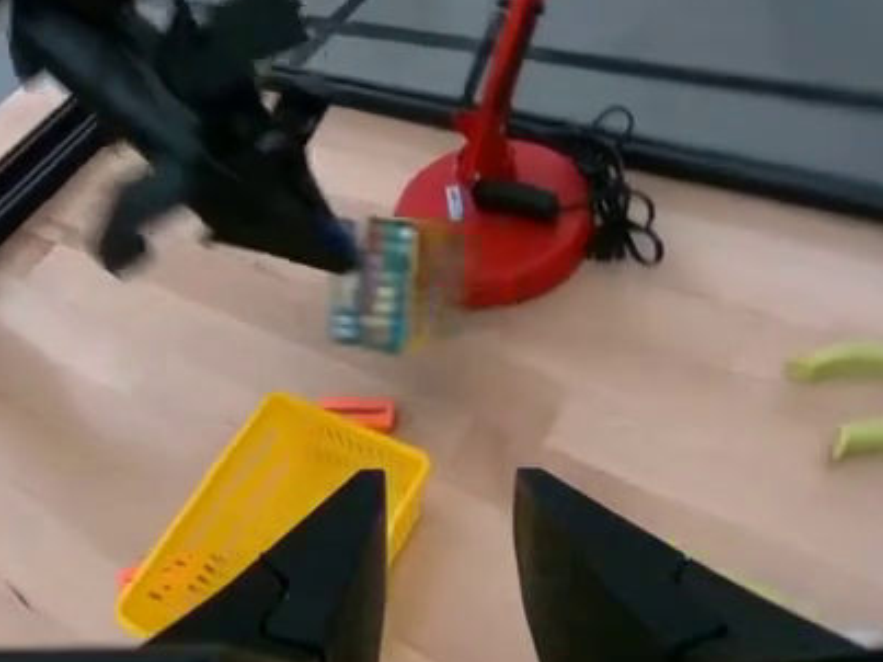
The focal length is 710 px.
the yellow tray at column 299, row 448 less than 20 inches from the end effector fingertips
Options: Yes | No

Yes

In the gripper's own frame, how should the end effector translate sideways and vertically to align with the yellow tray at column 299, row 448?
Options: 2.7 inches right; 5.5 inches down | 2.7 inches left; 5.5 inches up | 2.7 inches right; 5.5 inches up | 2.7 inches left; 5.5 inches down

2.7 inches left; 5.5 inches down

